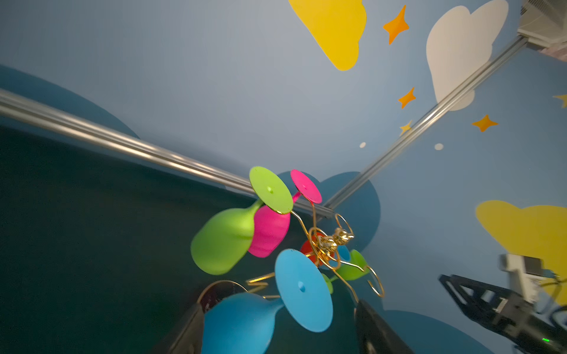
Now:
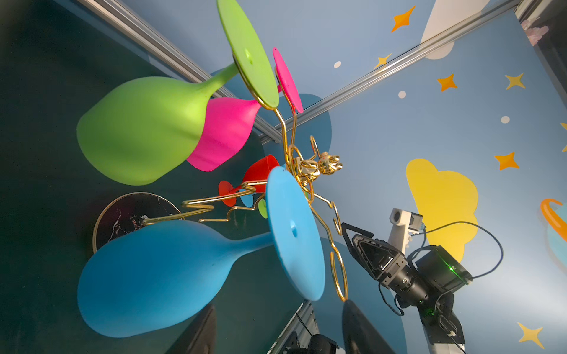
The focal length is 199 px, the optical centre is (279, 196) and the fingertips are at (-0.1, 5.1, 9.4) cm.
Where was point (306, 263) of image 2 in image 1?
[312, 309]
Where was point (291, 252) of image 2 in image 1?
[296, 302]
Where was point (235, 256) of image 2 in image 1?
[273, 311]
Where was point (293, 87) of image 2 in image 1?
[312, 187]
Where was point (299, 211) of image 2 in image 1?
[306, 274]
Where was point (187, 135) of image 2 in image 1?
[245, 237]
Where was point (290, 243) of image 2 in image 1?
[297, 296]
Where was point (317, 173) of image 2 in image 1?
[334, 244]
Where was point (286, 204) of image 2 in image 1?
[292, 271]
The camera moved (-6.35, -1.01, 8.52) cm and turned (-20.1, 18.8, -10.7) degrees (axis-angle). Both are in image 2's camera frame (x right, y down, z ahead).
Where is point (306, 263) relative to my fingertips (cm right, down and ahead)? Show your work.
In image 1: (312, 309)
Lens distortion: small
Without the rotation = (312, 309) rotated by (20.1, -18.8, 10.7) degrees = (233, 228)
Parallax in x = 233 − 306 = -73 px
Pixels from centre = 233 − 279 = -46 px
Depth = (focal length × move right − pixels from centre × move ahead) ÷ parallax = (199 × (-6.35) − (-46) × 8.52) ÷ (-73) = (-1263.65 − (-391.92)) ÷ (-73) = -871.73 ÷ (-73) = 11.9 cm
Right of the camera ≈ 1.6 cm
Down from the camera ≈ 3.7 cm
From the fingertips = (right, down, depth) − fingertips = (1.6, 3.7, 11.9) − (-0.1, 5.1, 9.4) = (1.7, -1.4, 2.5) cm
Would the fingertips close on that exact spot? no
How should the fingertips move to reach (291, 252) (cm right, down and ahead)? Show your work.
In image 1: (296, 302)
Lens distortion: small
Without the rotation = (296, 302) rotated by (20.1, -18.8, 10.7) degrees = (219, 221)
Parallax in x = 219 − 291 = -72 px
Pixels from centre = 219 − 279 = -60 px
Depth = (focal length × move right − pixels from centre × move ahead) ÷ parallax = (199 × (-6.35) − (-60) × 8.52) ÷ (-72) = (-1263.65 − (-511.2)) ÷ (-72) = -752.45 ÷ (-72) = 10.5 cm
Right of the camera ≈ 0.6 cm
Down from the camera ≈ 2.7 cm
From the fingertips = (right, down, depth) − fingertips = (0.6, 2.7, 10.5) − (-0.1, 5.1, 9.4) = (0.7, -2.4, 1.1) cm
Would the fingertips close on that exact spot? no
